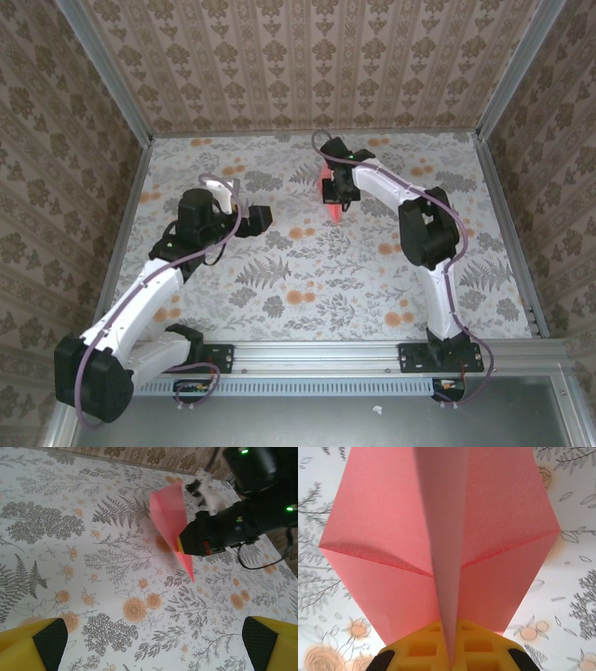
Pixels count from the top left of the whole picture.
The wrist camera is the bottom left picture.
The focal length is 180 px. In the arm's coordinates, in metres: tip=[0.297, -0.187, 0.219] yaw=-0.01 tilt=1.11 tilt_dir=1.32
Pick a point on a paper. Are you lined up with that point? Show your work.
Paper: pixel (168, 510)
Where the gripper would land if it went straight down: (90, 662)
Offset right in the image ≈ 0.095 m
Offset up in the image ≈ 0.262 m
Image right, in the arm's axes = (cos(yaw), sin(yaw)) = (cos(-0.01), sin(-0.01)) = (1.000, -0.010)
Image up, in the arm's axes = (-sin(yaw), cos(yaw)) = (0.010, 1.000)
Move = offset right * image right + offset up * image up = 0.095 * (1.000, -0.010) + 0.262 * (0.010, 1.000) = (0.098, 0.261) m
Goal = tip + move = (0.297, -0.187) + (0.098, 0.261) = (0.395, 0.074) m
Length of the move = sqrt(0.098^2 + 0.261^2) = 0.279 m
Lined up (within 0.02 m)? 0.279 >= 0.02, so no
